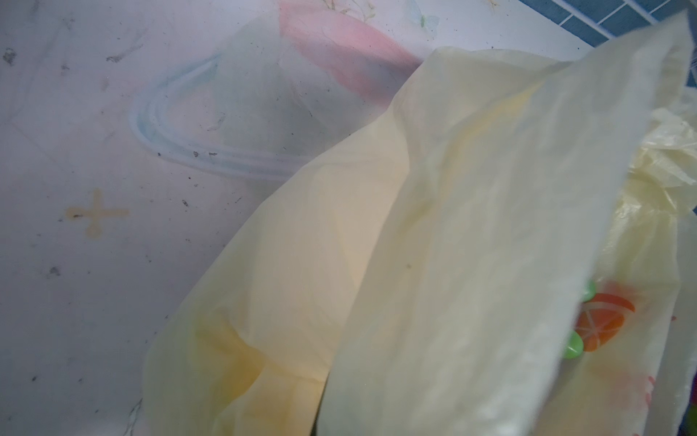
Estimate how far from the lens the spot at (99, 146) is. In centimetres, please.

13.0 centimetres

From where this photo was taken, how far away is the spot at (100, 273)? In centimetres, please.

12.0 centimetres

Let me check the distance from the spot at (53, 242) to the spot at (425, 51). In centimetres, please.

31.4 centimetres

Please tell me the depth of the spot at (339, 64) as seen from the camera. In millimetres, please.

201 millimetres

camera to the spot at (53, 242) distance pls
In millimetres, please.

116 millimetres

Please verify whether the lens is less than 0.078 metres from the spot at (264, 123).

no

